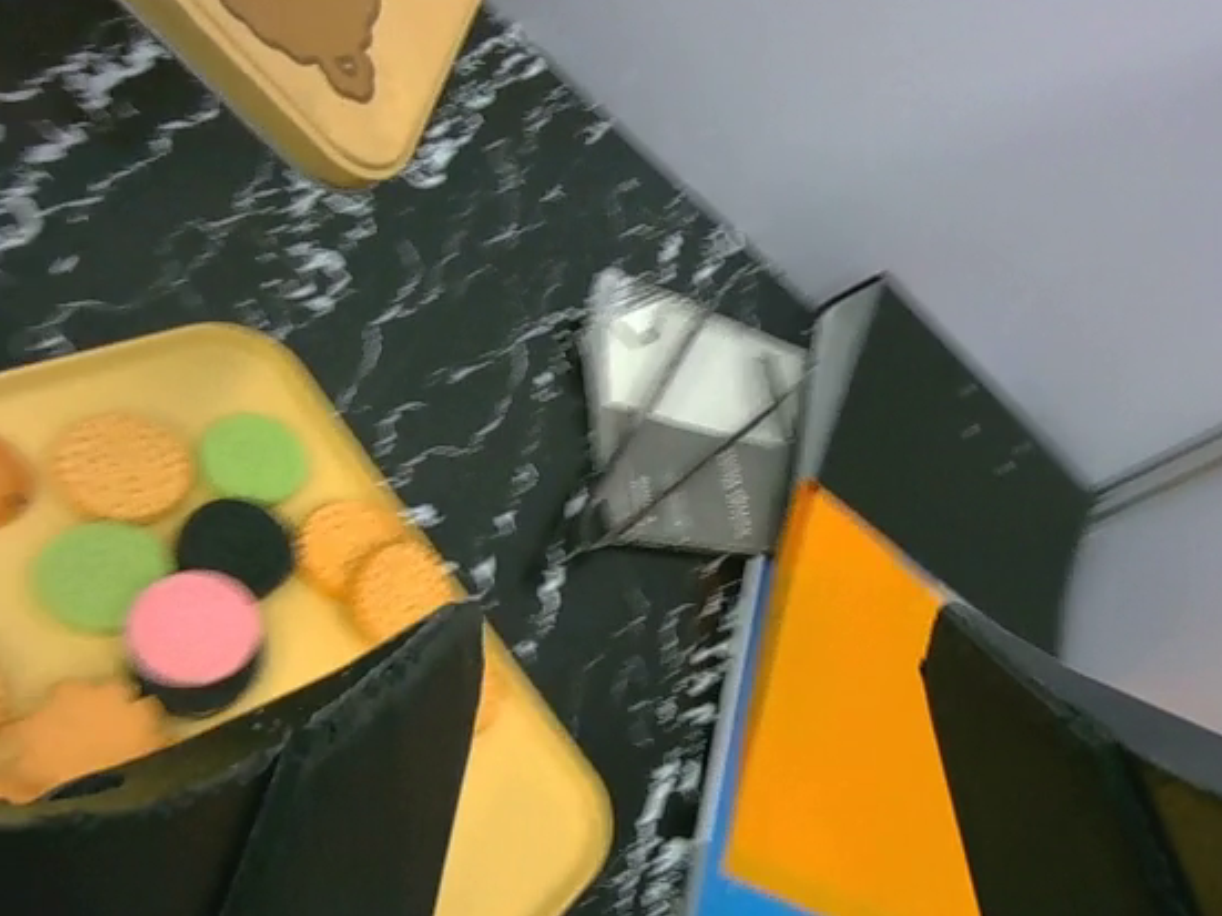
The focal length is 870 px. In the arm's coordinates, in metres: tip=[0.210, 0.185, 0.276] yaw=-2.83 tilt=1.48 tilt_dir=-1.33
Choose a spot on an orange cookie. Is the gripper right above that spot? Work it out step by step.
Orange cookie: pixel (118, 464)
Going straight down, the gripper lands at: (300, 872)
Gap right in the image ~ -0.107 m
Gap up in the image ~ 0.136 m
Image right, in the arm's axes = (cos(yaw), sin(yaw)) = (cos(-2.83), sin(-2.83)) = (-0.952, -0.307)
Image up, in the arm's axes = (-sin(yaw), cos(yaw)) = (0.307, -0.952)
Move = gap right * image right + gap up * image up = -0.107 * (-0.952, -0.307) + 0.136 * (0.307, -0.952) = (0.144, -0.097) m
Goal = tip + move = (0.210, 0.185) + (0.144, -0.097) = (0.354, 0.088) m
Length of the move = sqrt(0.144**2 + (-0.097)**2) = 0.174 m
Lined up (within 0.02 m)? 0.174 >= 0.02, so no
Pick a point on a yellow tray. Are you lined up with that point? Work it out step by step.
Yellow tray: pixel (528, 843)
Going straight down, the gripper lands at: (300, 872)
Gap right in the image ~ 0.094 m
Gap up in the image ~ 0.023 m
Image right, in the arm's axes = (cos(yaw), sin(yaw)) = (cos(-2.83), sin(-2.83)) = (-0.952, -0.307)
Image up, in the arm's axes = (-sin(yaw), cos(yaw)) = (0.307, -0.952)
Move = gap right * image right + gap up * image up = 0.094 * (-0.952, -0.307) + 0.023 * (0.307, -0.952) = (-0.082, -0.051) m
Goal = tip + move = (0.210, 0.185) + (-0.082, -0.051) = (0.128, 0.134) m
Length of the move = sqrt((-0.082)**2 + (-0.051)**2) = 0.097 m
Lined up (within 0.02 m)? 0.097 >= 0.02, so no
